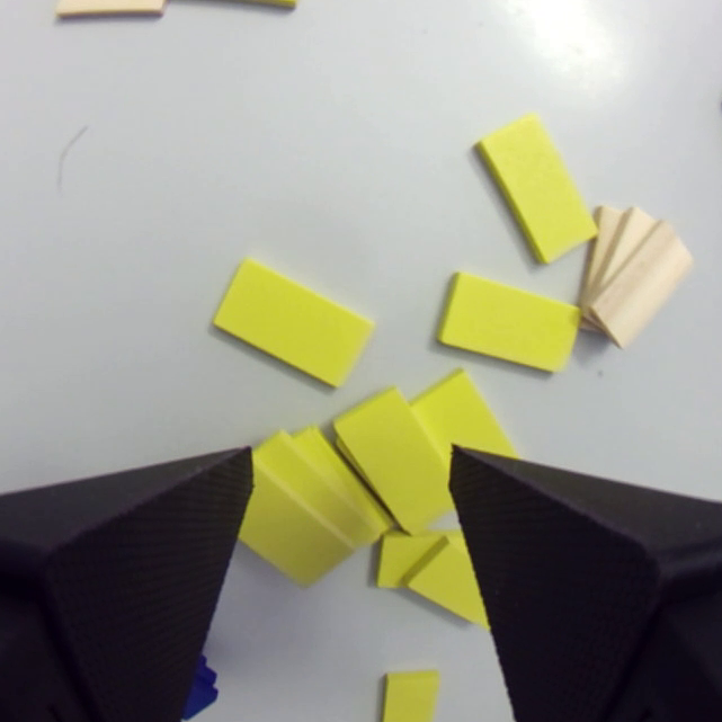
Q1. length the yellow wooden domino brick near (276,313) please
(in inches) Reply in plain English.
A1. The longest measurement of the yellow wooden domino brick near (276,313) is around 1.6 inches.

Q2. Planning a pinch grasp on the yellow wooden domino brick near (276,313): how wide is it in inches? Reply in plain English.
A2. The real width of the yellow wooden domino brick near (276,313) is roughly 0.8 inches.

